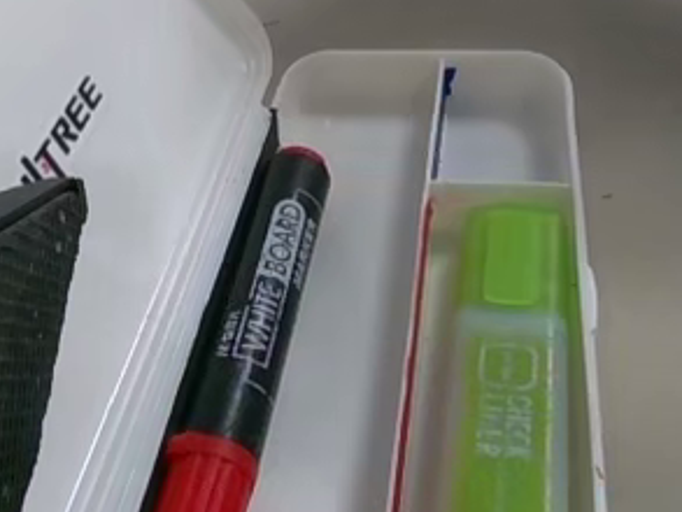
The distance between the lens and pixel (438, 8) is 0.32 m.
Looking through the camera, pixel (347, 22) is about 0.32 m away.
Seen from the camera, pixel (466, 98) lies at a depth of 0.28 m.
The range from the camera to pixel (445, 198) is 0.24 m.
